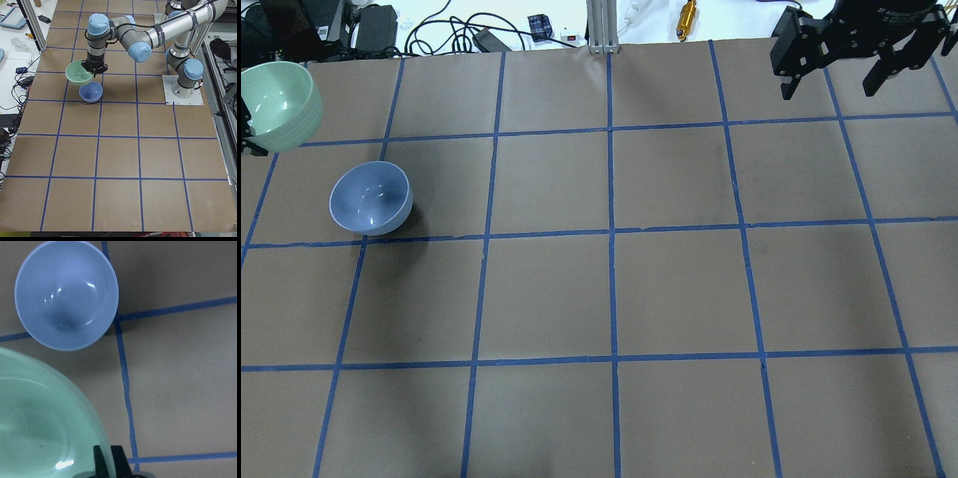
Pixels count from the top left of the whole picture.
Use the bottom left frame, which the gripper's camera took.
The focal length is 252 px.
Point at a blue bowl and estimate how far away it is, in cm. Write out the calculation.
Location: (66, 294)
Edge pixels: (14, 296), (118, 296)
Size in pixels = 118 − 14 = 104 px
True size ≈ 14.2 cm
Distance = focal length × true size ÷ size in pixels = 252 × 14.2 ÷ 104 = 34.4 cm
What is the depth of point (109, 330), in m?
0.397
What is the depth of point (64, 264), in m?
0.357
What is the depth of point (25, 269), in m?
0.339
